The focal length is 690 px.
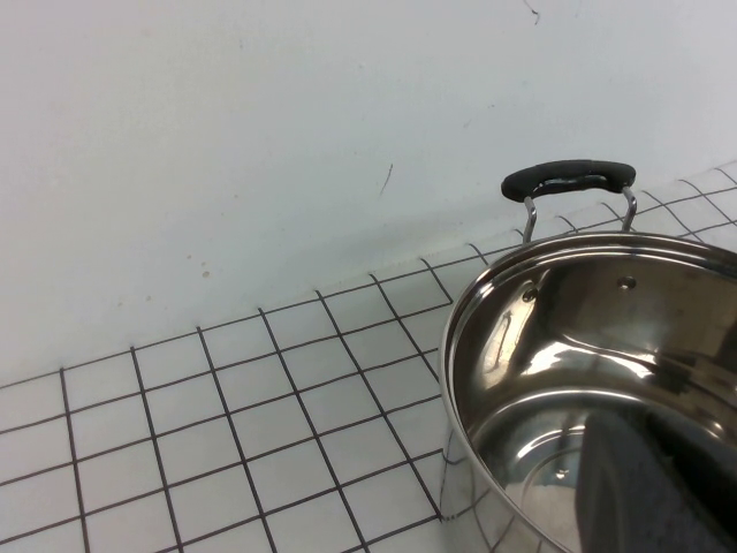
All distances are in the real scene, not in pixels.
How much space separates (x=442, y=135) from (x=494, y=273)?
0.609 feet

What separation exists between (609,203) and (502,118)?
212 millimetres

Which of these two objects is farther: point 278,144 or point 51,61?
point 278,144

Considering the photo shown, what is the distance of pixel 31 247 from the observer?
0.460 meters

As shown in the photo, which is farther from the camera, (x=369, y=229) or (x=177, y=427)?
(x=369, y=229)

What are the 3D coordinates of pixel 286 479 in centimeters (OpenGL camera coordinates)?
(-5.1, -12.7, -45.4)

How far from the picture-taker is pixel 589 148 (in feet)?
2.089

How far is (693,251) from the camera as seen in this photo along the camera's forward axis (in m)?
0.418

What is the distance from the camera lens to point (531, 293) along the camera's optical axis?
0.434 metres

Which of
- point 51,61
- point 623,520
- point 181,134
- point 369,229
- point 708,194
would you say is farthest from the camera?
point 708,194

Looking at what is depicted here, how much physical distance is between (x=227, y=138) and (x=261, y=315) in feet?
0.532

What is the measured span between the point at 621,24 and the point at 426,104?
17.2 cm

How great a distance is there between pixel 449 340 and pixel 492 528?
0.093 metres

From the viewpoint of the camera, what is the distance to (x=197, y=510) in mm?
435

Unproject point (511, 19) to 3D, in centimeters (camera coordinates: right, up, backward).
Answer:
(10.7, 19.3, -50.8)

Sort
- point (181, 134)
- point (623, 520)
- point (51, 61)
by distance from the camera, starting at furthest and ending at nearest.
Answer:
point (181, 134) → point (51, 61) → point (623, 520)

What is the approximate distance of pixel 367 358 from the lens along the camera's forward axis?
1.774 feet

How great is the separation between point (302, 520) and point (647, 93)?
0.469m

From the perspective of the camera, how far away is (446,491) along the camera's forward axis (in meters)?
0.378

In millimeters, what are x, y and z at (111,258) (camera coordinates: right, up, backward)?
(-178, 19, -493)

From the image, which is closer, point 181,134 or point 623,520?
point 623,520

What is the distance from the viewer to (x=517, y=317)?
43.6cm

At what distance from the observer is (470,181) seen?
1.982 feet
